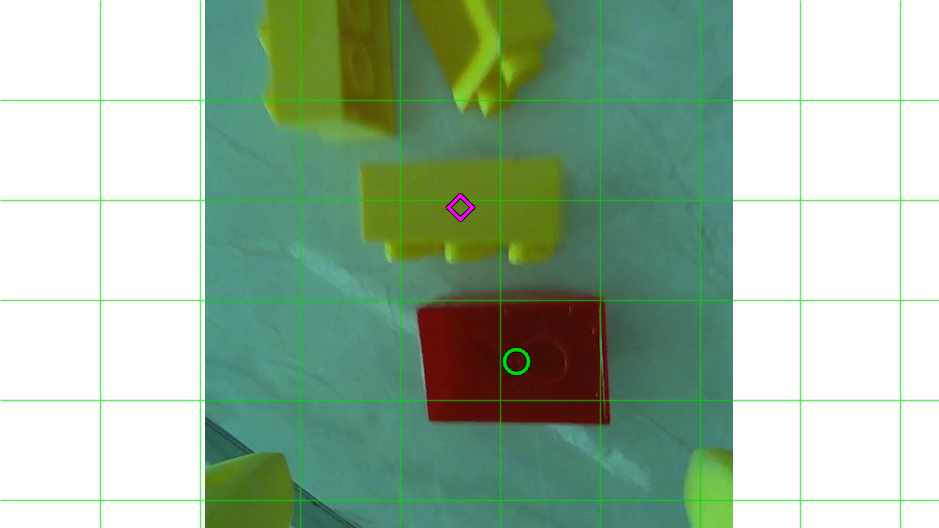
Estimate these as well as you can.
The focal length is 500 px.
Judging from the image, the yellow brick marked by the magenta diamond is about 4.8 cm long.
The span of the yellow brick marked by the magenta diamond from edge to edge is 2.4 cm.
